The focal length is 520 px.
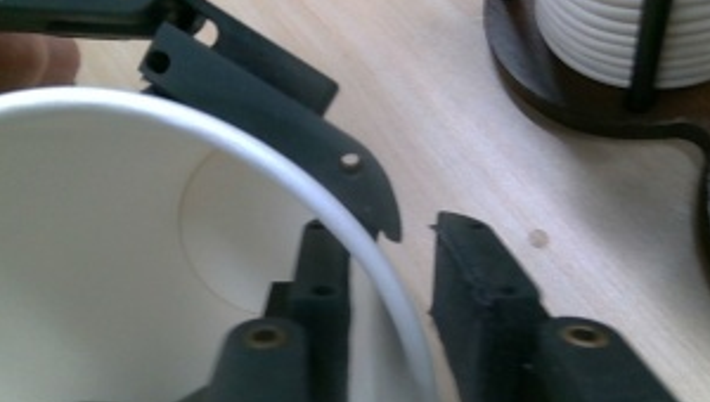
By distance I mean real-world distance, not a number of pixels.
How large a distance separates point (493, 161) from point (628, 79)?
0.048m

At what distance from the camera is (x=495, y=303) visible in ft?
0.237

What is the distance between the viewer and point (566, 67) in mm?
173

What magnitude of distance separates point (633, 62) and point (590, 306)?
70 millimetres

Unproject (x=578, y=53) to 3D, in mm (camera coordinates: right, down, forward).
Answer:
(69, -46, 162)

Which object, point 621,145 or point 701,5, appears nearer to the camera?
point 701,5

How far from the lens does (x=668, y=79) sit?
0.498 ft

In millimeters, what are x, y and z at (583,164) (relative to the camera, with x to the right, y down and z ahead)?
(75, -12, 170)

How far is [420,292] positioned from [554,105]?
7.6 centimetres

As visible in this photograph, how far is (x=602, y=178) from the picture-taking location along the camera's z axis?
0.166 meters

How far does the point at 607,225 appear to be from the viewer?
0.526 ft

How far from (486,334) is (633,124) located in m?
0.119

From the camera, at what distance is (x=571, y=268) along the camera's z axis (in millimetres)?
159

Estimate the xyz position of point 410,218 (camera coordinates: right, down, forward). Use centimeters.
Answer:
(2.0, 0.7, 18.5)

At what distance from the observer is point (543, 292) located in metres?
0.160

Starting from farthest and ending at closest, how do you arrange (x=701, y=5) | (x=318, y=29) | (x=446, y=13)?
(x=318, y=29)
(x=446, y=13)
(x=701, y=5)

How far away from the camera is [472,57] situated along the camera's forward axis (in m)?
0.201

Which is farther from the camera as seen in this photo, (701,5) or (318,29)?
(318,29)

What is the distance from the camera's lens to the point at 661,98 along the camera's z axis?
0.158 meters

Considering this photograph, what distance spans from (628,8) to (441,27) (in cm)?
8.9

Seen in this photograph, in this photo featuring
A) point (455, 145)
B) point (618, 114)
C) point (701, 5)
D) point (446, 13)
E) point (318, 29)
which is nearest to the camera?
point (701, 5)

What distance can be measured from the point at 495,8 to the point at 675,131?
0.248 ft

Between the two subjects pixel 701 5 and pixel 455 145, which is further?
pixel 455 145
